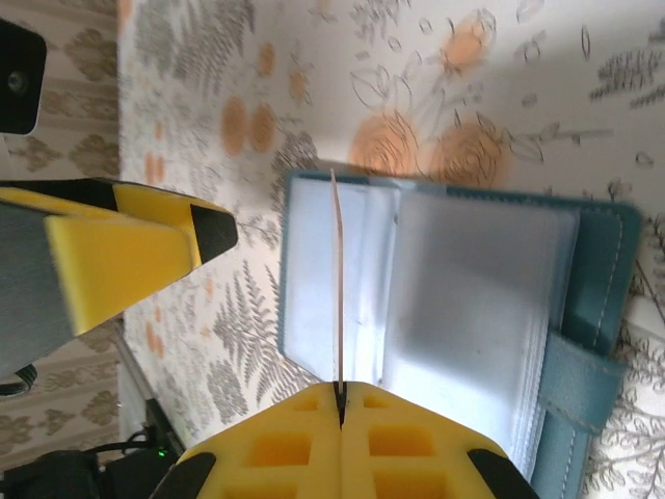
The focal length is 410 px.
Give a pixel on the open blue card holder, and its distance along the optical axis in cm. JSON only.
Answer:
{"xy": [468, 281], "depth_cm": 12.9}

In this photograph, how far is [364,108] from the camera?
7.00 inches

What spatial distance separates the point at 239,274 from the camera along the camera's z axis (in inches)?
11.32

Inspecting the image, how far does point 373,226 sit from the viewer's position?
16.4 cm

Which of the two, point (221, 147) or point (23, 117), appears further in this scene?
point (221, 147)

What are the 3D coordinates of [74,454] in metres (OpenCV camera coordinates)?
(-0.252, 0.198, 0.387)

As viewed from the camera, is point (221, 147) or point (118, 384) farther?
point (118, 384)

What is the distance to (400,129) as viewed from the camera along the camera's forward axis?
0.533ft

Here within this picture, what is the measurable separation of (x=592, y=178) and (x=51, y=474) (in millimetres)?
471

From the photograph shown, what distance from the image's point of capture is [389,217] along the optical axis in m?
0.159

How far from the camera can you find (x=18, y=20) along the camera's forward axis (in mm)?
506

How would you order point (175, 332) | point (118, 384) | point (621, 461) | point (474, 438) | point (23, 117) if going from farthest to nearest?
1. point (118, 384)
2. point (175, 332)
3. point (23, 117)
4. point (621, 461)
5. point (474, 438)

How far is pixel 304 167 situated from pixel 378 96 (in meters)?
0.061

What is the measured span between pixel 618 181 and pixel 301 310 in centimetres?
14.6

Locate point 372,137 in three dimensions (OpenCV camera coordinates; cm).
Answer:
(1.6, -4.8, 17.5)

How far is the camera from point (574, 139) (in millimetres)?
113

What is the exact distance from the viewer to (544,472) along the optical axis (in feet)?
0.383

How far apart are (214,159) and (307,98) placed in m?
0.125
